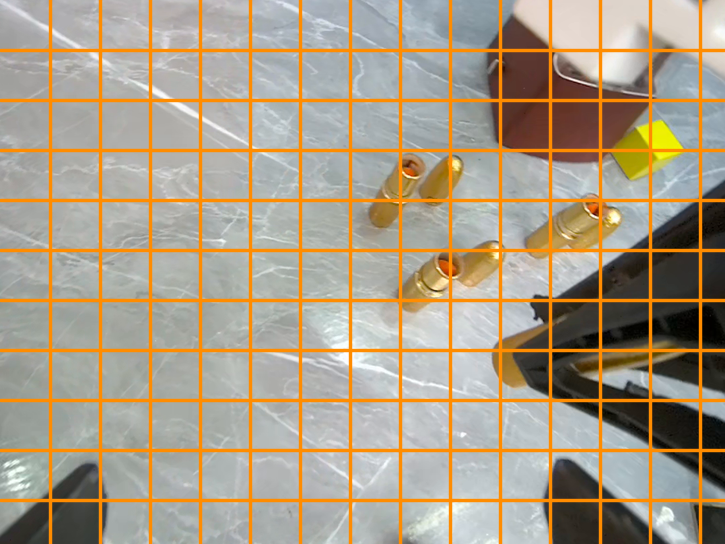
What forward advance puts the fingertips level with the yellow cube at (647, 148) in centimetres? 26.9 centimeters
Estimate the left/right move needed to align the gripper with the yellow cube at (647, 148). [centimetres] right: 24.2 centimeters
